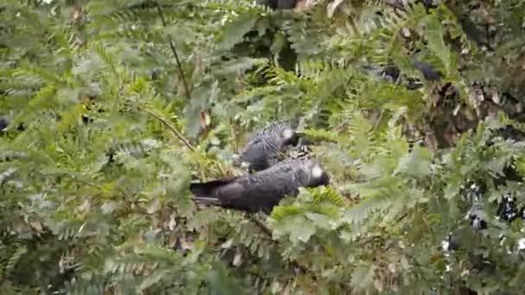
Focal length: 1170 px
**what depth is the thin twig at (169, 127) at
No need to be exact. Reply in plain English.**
In this image, the depth of the thin twig at (169, 127) is roughly 15 ft.

